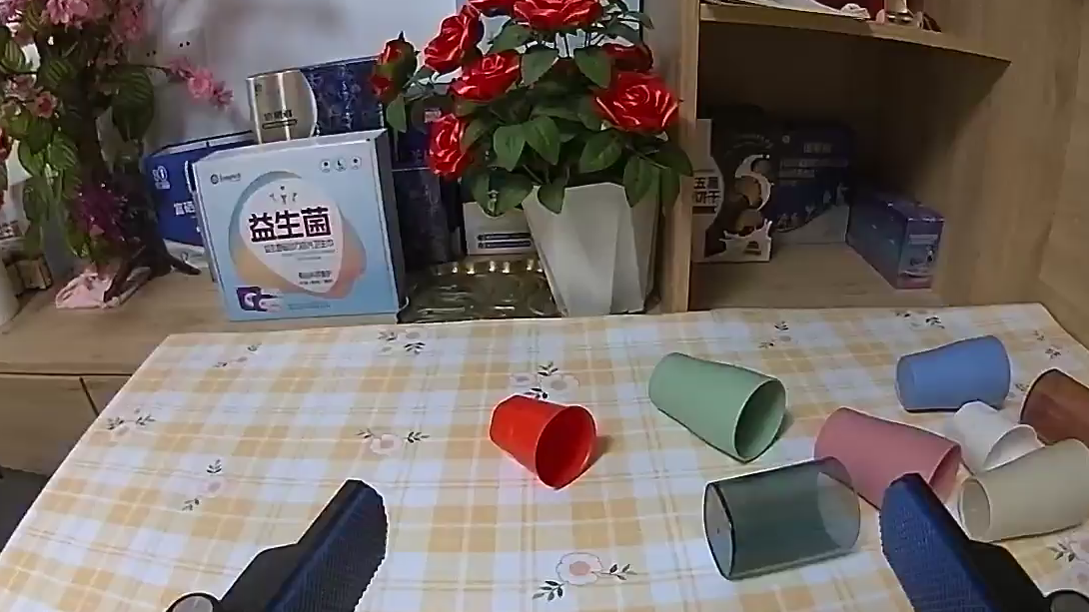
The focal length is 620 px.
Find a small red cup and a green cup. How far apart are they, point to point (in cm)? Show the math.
Small red cup: pixel (544, 438), depth ≈ 47.8 cm
Green cup: pixel (716, 416), depth ≈ 48.1 cm
Gap in the image plane ≈ 13.7 cm
Depth gap = 48.1 - 47.8 = 0.3 cm
Straight-line distance = √(gap in the image plane² + depth gap²) = √(13.7² + 0.3²) = 13.7 cm
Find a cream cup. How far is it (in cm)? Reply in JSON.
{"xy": [1029, 491], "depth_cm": 37.2}
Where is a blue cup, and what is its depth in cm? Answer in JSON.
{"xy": [951, 373], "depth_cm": 52.4}
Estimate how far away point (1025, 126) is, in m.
0.66
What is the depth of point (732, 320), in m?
0.72
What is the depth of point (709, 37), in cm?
91.1
